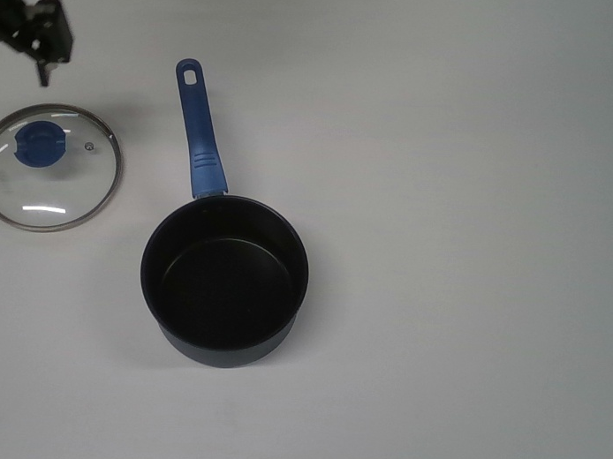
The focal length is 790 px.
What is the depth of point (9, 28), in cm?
68.3
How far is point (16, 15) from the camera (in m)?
0.668
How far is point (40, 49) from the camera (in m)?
0.713
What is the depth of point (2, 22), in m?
0.676
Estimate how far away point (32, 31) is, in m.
0.709
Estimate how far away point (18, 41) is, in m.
0.692
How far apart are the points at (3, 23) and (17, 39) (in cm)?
1.9
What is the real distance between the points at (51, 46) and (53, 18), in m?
0.035
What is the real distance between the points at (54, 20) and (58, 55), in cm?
4.5
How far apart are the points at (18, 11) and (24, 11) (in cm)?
0.6
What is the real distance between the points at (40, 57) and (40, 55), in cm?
0.4
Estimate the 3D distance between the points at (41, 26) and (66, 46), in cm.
4.0
